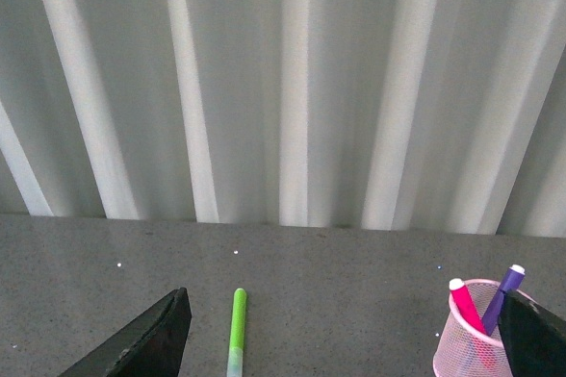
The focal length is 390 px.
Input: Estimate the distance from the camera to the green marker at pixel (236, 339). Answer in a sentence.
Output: Looking through the camera, the green marker at pixel (236, 339) is about 434 mm away.
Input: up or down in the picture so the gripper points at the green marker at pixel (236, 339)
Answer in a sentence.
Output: To be aimed dead at the green marker at pixel (236, 339), I should move in my camera view down.
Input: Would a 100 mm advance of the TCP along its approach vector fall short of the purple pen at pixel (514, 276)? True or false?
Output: True
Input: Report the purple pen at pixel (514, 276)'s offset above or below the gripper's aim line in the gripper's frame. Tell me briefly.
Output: It's 150 mm down in the gripper's frame.
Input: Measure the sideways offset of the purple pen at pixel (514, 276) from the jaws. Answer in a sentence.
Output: In the left-right direction, the purple pen at pixel (514, 276) is displaced from the claw by 185 mm right.
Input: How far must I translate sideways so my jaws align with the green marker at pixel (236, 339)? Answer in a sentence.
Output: Lining my fingers up with the green marker at pixel (236, 339) takes a sideways move of 87 mm left.
